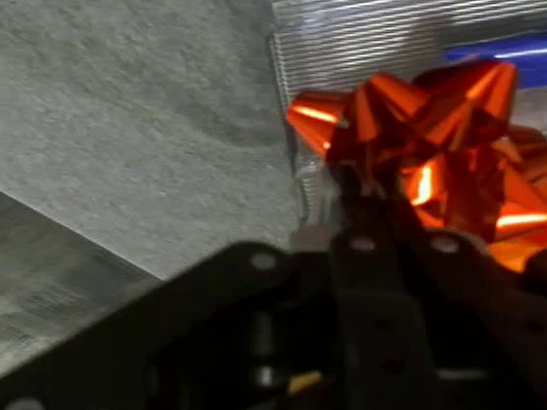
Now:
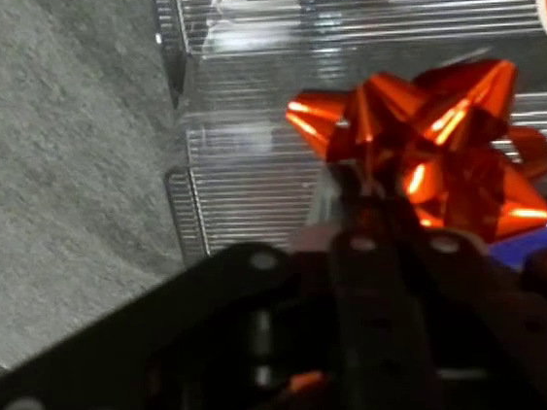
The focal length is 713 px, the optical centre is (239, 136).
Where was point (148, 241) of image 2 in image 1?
[225, 114]
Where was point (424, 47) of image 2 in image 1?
out of view
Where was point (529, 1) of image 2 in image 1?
out of view
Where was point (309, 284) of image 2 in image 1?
on the gripper
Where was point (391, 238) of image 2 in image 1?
on the gripper
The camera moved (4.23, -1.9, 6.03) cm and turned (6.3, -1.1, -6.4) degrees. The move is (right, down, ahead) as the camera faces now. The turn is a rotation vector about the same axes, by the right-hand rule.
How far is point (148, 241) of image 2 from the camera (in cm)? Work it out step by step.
Same point in image 1: (225, 114)
Lens distortion: small
Corrected for the turn = (225, 114) rotated by (-6.3, 1.1, 6.4) degrees = (237, 192)
Parallax in x = 237 - 148 = 89 px
Pixels from centre = 237 - 239 = -2 px
Depth = (focal length * move right - pixels from centre * move ahead) / parallax = (713 * 4.23 - (-2) * 6.03) / 89 = (3015.99 - (-12.06)) / 89 = 3028.05 / 89 = 34.0 cm
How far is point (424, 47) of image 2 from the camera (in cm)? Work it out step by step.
Same point in image 1: out of view, so can't triangulate
Depth ~ 23.6 cm
